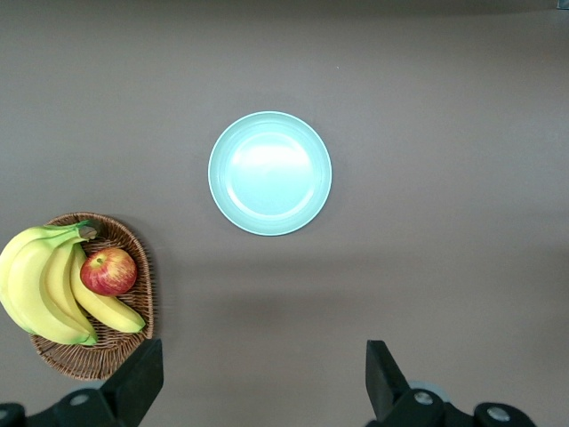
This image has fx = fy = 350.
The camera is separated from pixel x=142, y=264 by 56 cm.
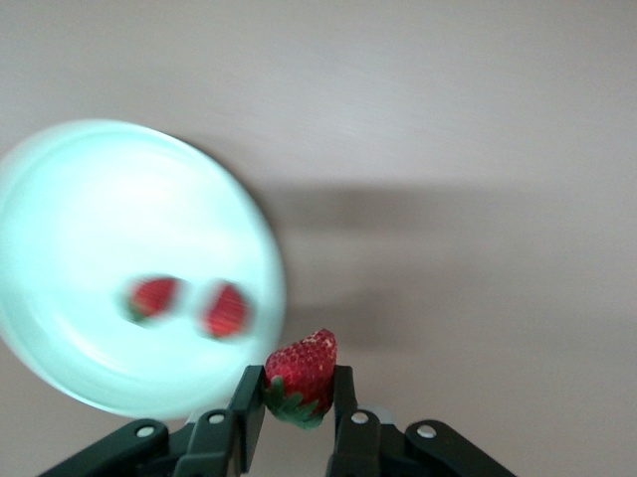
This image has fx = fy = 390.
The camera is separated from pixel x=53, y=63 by 25 cm.
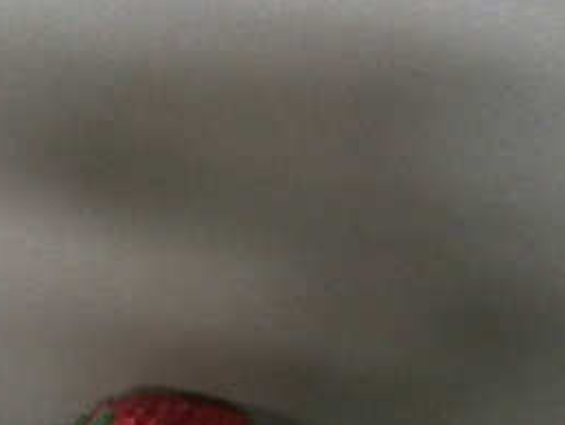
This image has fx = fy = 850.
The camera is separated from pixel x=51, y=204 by 15 cm.
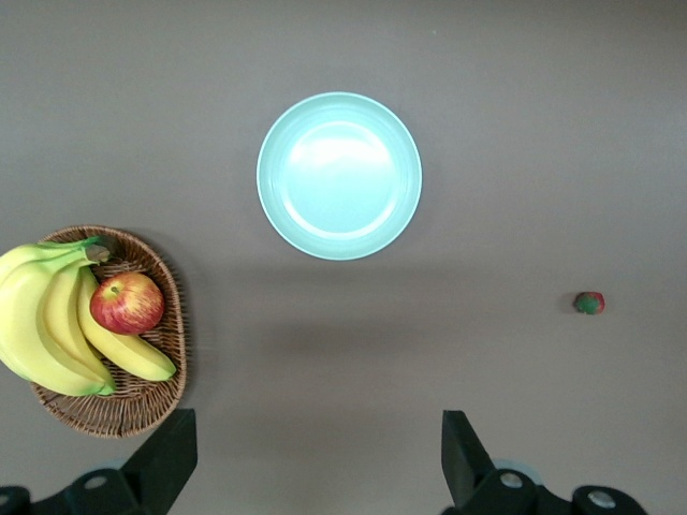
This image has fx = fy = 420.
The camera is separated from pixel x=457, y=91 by 51 cm.
